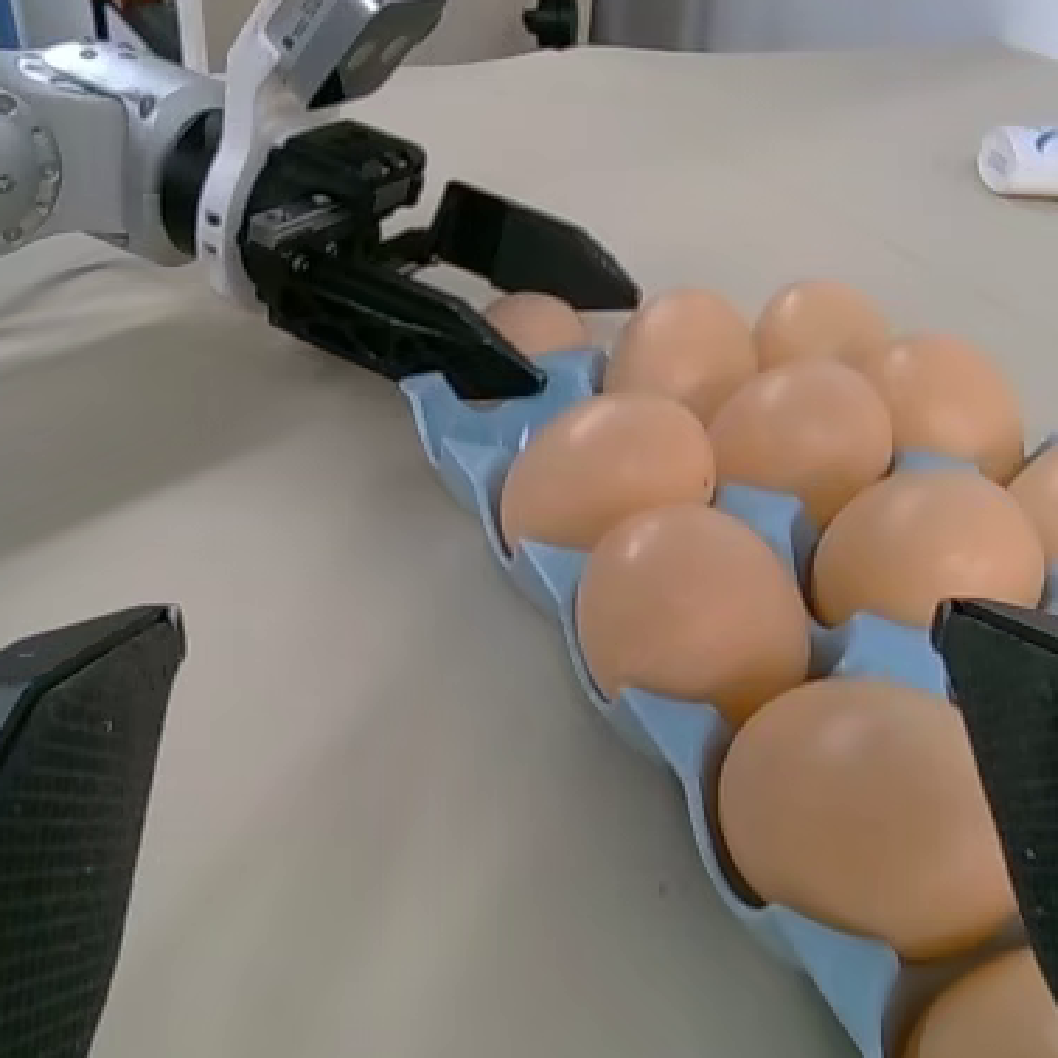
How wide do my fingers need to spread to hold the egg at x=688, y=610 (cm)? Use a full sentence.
To fit around the egg at x=688, y=610, the fingers should spread 4.4cm.

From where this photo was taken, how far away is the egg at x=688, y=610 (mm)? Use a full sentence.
In this image, the depth of the egg at x=688, y=610 is roughly 207mm.

